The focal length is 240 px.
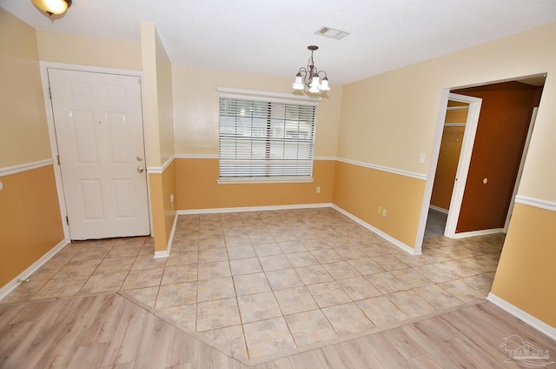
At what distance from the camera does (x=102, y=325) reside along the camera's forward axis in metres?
1.79

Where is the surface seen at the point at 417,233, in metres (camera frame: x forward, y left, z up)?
(3.06, -1.79, -0.63)

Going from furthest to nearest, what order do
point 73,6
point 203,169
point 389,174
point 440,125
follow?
point 203,169
point 389,174
point 440,125
point 73,6

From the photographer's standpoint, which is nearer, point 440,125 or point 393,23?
point 393,23

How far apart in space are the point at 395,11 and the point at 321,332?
2524 mm

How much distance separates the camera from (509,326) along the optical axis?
1953 millimetres

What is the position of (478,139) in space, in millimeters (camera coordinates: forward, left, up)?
(3344, -2811, 628)

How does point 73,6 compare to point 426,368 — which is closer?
point 426,368

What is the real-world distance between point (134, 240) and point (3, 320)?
138 cm

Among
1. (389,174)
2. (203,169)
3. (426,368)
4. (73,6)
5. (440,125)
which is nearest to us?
(426,368)

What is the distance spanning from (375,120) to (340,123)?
3.20 ft

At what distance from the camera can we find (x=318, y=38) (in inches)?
95.3

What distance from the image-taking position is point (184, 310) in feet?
6.47

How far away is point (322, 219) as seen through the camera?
13.8ft

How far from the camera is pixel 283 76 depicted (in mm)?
4020

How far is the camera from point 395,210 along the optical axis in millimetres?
3389

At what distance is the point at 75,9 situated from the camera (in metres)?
2.05

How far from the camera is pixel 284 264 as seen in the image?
9.01 ft

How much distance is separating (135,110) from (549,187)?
409 centimetres

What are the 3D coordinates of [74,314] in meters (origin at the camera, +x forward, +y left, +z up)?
(1.88, 1.60, -1.02)

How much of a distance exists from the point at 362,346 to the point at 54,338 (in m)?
2.17

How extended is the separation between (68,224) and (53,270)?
2.38 feet

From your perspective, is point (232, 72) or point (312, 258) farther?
point (232, 72)
